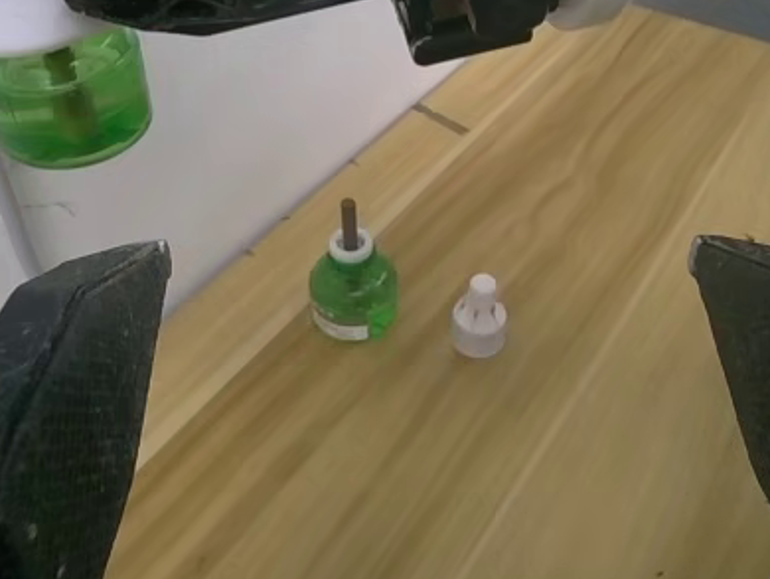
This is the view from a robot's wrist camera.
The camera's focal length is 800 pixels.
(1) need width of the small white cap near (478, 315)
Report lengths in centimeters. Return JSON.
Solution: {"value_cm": 2.5}
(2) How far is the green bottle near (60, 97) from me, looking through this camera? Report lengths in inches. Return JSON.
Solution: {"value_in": 7.7}
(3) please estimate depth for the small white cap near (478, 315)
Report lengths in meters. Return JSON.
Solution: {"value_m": 0.376}
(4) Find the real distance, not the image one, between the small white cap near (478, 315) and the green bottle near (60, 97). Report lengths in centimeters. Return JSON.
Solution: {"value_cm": 23.4}
